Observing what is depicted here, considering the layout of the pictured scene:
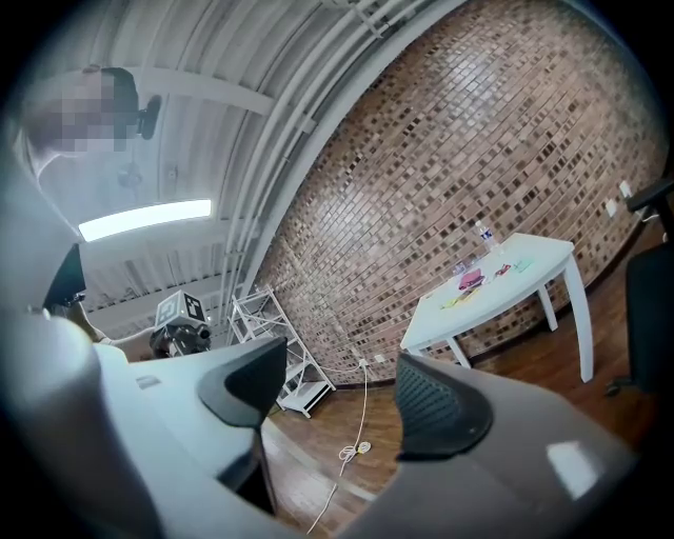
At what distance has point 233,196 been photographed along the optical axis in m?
1.803

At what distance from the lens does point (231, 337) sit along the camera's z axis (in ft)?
17.025

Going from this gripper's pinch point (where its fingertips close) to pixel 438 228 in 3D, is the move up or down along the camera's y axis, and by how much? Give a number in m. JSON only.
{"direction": "up", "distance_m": 0.289}

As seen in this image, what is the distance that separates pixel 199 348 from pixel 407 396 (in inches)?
12.65

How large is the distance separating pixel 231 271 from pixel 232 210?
4.221 ft

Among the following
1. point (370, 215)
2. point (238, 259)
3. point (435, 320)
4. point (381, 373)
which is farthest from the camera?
point (238, 259)

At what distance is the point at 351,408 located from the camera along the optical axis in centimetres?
140.5

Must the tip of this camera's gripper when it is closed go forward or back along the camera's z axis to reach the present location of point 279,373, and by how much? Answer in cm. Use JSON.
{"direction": "back", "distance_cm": 2.6}

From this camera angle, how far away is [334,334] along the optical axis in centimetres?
179.4

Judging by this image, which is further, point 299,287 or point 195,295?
point 195,295

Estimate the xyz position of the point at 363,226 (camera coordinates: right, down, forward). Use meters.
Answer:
(0.217, -0.309, 1.309)

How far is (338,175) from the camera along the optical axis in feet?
4.401

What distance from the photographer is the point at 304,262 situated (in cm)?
183.7

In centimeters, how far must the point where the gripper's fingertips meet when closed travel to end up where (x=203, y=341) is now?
27.7

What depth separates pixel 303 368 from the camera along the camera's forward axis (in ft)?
6.506

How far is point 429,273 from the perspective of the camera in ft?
3.495

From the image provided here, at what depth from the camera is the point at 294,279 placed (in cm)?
203.7

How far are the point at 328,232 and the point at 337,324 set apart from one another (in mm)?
1023

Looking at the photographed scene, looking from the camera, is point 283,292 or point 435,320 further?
point 283,292

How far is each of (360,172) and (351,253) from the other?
0.707 meters

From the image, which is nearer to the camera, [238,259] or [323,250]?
[323,250]

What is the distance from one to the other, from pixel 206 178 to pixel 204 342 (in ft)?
6.586

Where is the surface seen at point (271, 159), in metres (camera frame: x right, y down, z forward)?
(-0.641, -0.999, 1.303)

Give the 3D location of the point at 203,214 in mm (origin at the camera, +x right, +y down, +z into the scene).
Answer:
(-1227, -451, 1167)

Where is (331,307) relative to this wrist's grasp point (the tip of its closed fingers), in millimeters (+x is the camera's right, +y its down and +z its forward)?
(-69, 442, 1627)

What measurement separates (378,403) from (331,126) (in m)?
2.759

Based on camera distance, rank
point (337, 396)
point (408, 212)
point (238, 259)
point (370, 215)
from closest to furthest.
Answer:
point (408, 212) < point (370, 215) < point (337, 396) < point (238, 259)
